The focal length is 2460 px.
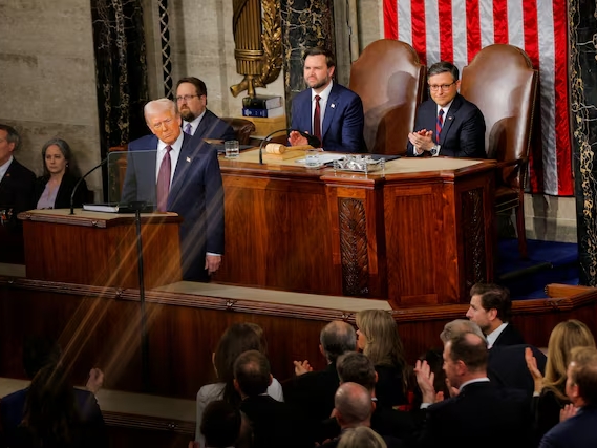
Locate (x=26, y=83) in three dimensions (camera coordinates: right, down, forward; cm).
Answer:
(-231, -120, 2091)

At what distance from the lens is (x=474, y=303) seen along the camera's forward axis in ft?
38.9

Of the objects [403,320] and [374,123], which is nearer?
[403,320]

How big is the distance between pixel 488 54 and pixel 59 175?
3410mm

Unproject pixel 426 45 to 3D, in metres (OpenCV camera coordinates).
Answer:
(1.05, -1.47, 20.18)

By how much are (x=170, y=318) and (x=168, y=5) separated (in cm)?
900

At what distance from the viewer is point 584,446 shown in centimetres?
930

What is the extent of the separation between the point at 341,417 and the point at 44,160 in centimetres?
924

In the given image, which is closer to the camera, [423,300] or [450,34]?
[423,300]

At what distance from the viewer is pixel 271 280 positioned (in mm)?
16254

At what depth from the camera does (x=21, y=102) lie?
2096 cm

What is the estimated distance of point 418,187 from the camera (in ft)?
49.7

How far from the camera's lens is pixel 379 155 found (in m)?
16.0

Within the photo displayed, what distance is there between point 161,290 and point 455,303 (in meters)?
2.33

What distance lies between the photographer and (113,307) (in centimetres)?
1365

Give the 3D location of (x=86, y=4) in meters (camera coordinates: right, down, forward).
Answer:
(-1.75, -1.81, 20.30)

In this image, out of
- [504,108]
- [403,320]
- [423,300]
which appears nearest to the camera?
[403,320]

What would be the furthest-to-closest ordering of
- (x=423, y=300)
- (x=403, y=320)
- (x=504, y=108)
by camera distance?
(x=504, y=108), (x=423, y=300), (x=403, y=320)

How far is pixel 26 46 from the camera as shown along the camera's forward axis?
817 inches

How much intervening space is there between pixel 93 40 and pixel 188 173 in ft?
18.8

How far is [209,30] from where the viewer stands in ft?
72.5

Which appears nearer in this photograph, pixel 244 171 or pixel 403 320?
pixel 403 320

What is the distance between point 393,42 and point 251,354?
9536 mm
